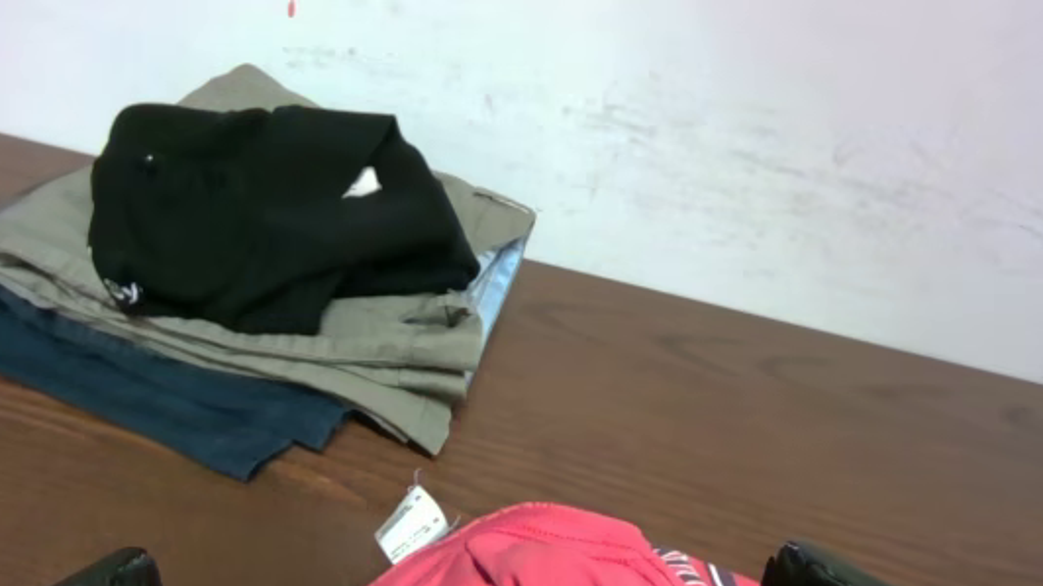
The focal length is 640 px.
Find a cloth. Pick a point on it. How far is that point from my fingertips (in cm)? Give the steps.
Where the fingertips would meet: pixel (459, 579), depth ≈ 9.5 cm
Cloth: pixel (232, 238), depth ≈ 33.0 cm
Ahead = object depth − fingertip depth = 33.0 − 9.5 = 23.5 cm
Right of the fingertips ≈ -12.0 cm
Down from the fingertips ≈ -9.4 cm
Total distance = √(ahead² + right² + down²) = √(23.5² + (-12.0)² + (-9.4)²) = 28.0 cm
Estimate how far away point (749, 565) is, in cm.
34.1
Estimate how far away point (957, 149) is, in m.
0.527
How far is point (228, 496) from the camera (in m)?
0.301
